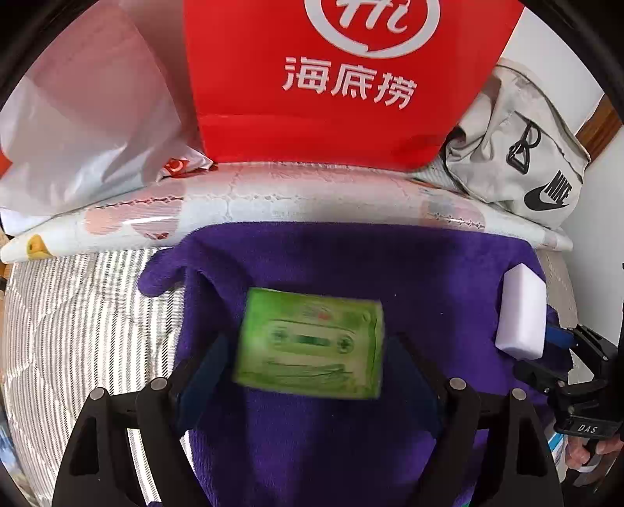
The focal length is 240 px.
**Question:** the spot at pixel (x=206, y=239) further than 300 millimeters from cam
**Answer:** no

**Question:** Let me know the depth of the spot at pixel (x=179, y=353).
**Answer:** 101 millimeters

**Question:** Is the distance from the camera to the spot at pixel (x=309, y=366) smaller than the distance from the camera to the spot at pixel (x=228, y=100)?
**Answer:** yes

